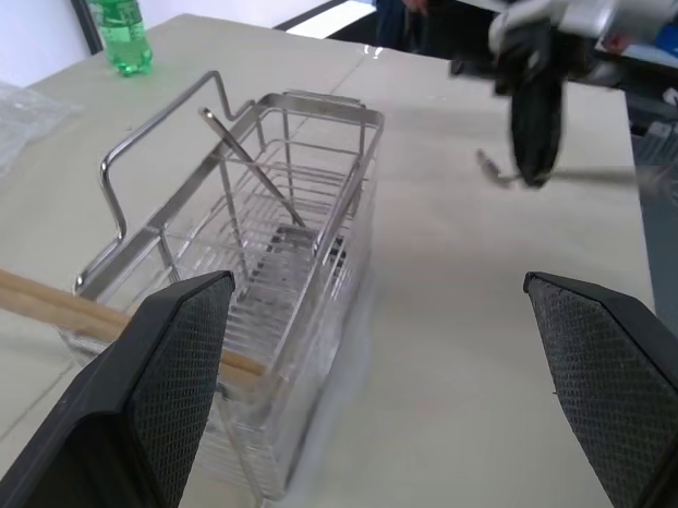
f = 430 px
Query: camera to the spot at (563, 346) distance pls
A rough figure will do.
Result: about 0.09 metres
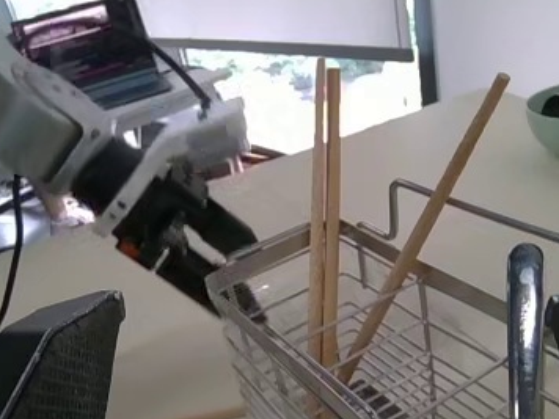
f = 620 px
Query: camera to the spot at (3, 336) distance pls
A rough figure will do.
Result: about 0.07 metres
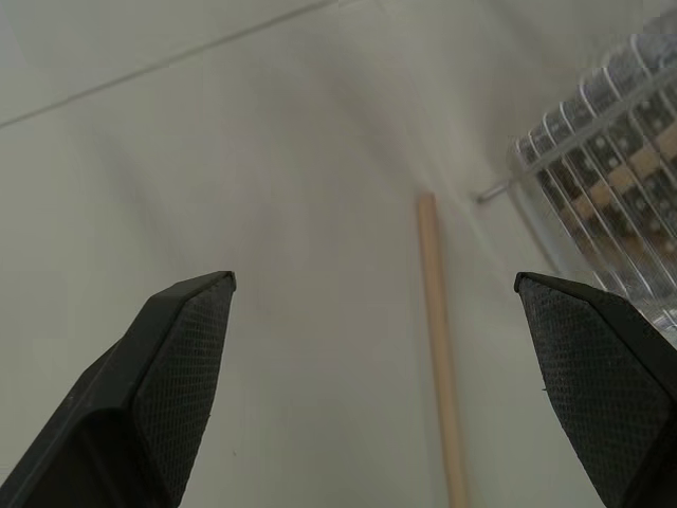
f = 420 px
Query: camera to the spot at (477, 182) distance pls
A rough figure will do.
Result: about 0.18 metres
